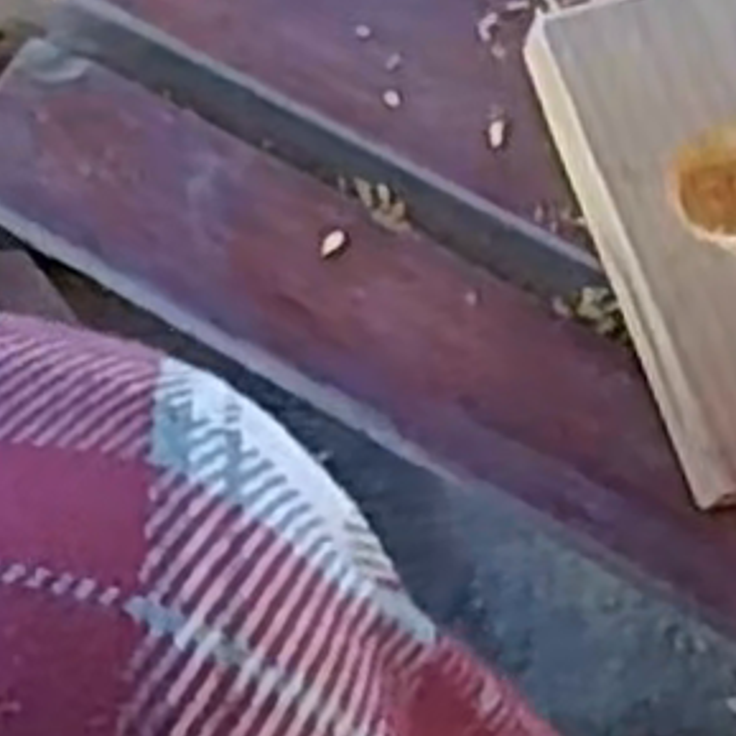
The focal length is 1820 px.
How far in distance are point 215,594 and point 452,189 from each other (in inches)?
14.70

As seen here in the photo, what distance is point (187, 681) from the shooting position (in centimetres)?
16.3

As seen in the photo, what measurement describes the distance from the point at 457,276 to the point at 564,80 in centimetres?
6.3

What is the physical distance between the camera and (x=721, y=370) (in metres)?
0.492

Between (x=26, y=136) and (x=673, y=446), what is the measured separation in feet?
0.667

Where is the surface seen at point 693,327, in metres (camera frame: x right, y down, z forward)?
(0.086, -0.011, 0.496)

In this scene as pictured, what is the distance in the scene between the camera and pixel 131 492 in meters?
0.174

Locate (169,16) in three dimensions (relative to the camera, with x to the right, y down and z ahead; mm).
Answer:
(-60, -106, 544)

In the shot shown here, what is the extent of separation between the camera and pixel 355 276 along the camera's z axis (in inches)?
20.39

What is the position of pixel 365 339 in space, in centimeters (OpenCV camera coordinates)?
(-0.1, -0.8, 51.2)

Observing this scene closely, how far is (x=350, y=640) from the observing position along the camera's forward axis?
0.181m

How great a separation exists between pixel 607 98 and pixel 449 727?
34.3 cm

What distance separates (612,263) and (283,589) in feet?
1.164

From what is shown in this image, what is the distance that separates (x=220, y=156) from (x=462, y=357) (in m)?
0.092

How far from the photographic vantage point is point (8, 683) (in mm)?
155

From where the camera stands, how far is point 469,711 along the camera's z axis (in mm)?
203

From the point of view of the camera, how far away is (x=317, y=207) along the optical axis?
0.526m

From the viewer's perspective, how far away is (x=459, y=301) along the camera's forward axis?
1.706ft
